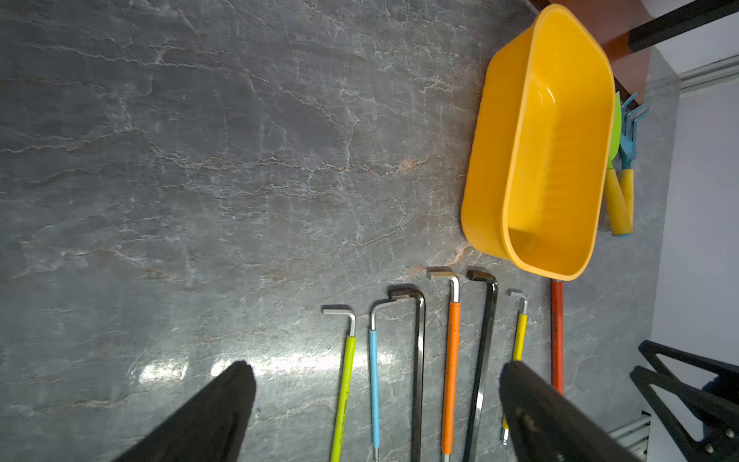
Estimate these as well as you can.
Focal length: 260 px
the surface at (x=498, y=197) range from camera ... 22.9 cm
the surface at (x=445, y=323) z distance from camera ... 28.5 cm
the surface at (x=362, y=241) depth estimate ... 23.6 cm
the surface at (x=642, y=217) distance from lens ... 51.3 cm
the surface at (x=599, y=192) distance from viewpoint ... 29.4 cm
